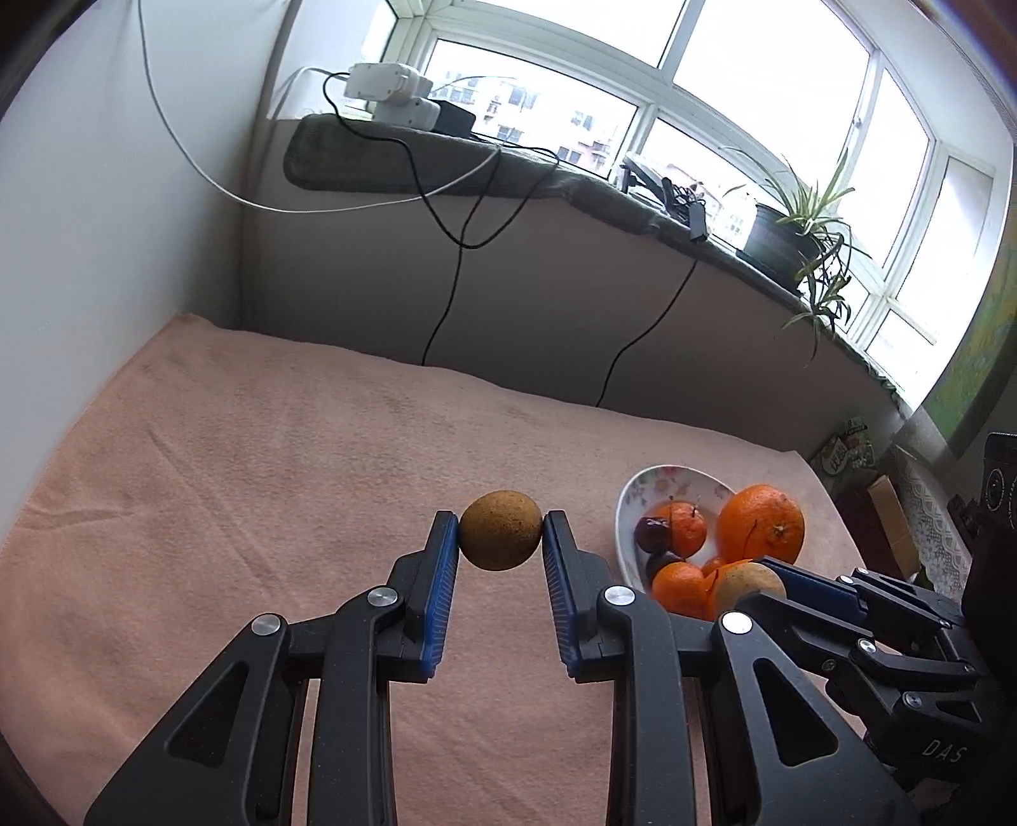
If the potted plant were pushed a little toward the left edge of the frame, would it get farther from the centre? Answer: No
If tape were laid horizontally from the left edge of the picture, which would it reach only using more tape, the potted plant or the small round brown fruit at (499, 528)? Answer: The potted plant
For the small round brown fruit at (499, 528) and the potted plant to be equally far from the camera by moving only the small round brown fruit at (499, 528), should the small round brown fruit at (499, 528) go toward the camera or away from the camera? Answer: Away from the camera
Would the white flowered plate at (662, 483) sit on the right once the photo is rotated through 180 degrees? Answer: No
